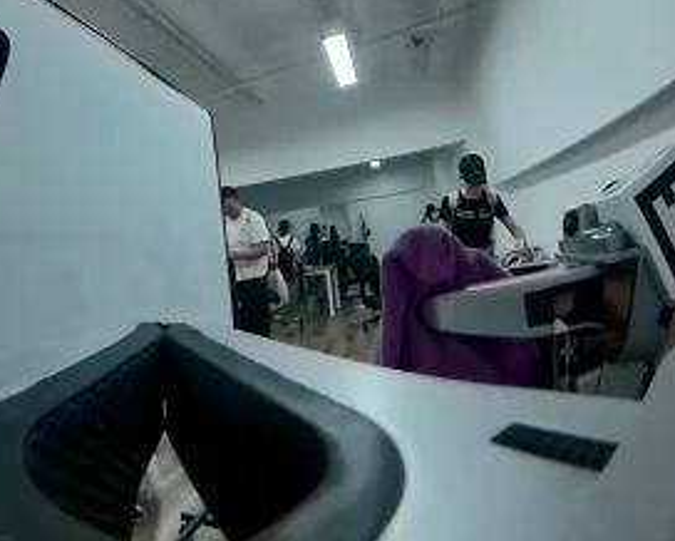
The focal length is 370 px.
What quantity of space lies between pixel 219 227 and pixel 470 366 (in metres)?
1.183

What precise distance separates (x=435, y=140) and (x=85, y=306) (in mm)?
5426

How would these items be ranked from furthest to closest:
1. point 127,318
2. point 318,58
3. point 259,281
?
point 318,58 → point 259,281 → point 127,318

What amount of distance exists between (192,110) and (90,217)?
68.8cm

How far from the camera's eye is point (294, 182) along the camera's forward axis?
224.74 inches

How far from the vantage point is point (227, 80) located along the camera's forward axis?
4.245 m

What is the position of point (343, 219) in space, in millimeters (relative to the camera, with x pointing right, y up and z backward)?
(105, 738, -5873)

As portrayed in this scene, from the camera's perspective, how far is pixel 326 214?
589.4cm

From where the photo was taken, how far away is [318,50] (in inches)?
159.43

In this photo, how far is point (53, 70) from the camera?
489mm

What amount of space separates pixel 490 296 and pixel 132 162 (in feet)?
2.673

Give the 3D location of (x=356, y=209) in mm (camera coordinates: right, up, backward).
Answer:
(291, 875, -5845)

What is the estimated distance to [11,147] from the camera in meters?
0.413

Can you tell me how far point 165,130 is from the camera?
0.938 metres

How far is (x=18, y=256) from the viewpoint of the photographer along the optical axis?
44.9cm

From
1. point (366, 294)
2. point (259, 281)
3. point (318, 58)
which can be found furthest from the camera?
point (366, 294)

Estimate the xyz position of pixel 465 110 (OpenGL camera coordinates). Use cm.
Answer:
(189.4, 206.2, -528.3)

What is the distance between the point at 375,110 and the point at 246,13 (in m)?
2.618

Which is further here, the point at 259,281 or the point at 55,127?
the point at 259,281

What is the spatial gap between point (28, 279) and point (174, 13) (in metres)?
3.331

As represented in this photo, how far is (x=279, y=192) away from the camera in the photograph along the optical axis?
5.723 meters

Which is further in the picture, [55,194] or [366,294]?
[366,294]
